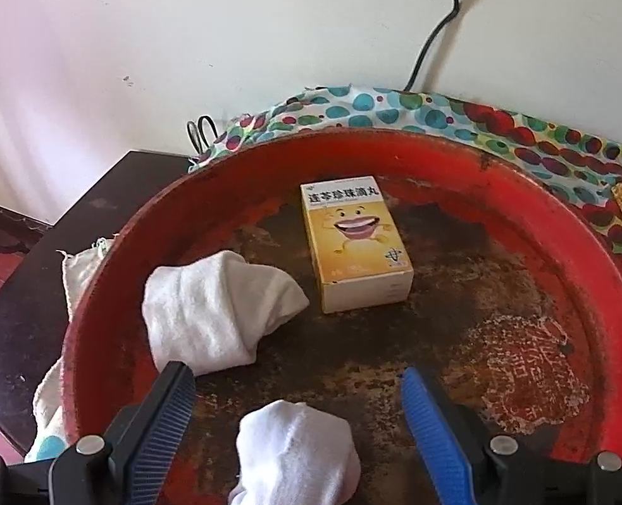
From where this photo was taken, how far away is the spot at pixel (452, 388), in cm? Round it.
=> It's about 19cm away.
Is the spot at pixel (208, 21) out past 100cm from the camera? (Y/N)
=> N
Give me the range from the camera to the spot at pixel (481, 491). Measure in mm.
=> Around 62mm.
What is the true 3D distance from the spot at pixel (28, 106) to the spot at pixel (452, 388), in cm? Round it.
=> The distance is about 96cm.
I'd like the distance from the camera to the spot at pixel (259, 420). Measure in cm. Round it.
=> About 14cm.
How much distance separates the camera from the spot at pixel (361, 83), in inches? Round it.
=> Approximately 17in.
